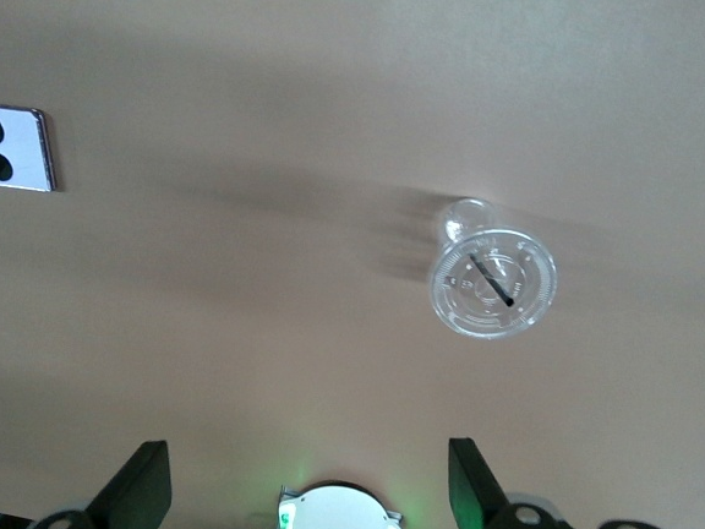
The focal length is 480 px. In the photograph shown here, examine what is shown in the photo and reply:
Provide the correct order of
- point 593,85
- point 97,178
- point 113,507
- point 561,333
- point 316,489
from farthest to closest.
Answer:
point 316,489
point 561,333
point 97,178
point 593,85
point 113,507

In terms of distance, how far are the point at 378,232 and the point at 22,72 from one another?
0.397 metres

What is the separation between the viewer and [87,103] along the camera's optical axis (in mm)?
479

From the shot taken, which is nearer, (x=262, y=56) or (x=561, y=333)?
(x=262, y=56)

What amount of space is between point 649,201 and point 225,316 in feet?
1.579

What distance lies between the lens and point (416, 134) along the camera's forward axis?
46.9cm

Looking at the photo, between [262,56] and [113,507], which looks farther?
[262,56]

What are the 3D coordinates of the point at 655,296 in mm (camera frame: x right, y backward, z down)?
(333, -524, 36)

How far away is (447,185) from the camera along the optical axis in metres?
0.489

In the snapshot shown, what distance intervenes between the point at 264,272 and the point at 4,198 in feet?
1.020

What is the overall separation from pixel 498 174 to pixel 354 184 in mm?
146

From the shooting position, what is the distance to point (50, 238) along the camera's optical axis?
54.9 centimetres

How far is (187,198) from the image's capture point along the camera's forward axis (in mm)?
515

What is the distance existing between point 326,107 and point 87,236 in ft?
1.049

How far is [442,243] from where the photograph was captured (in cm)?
51.5

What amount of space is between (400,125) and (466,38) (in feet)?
0.310

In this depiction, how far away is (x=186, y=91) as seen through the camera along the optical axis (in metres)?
0.467

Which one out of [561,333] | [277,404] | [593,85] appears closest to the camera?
[593,85]

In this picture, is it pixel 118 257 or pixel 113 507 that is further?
pixel 118 257

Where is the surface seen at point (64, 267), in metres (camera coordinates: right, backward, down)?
(-0.351, -0.565, 0.004)

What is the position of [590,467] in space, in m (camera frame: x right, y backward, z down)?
(0.322, -0.638, 0.274)

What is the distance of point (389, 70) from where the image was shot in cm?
44.6

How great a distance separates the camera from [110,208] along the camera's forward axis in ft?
1.731
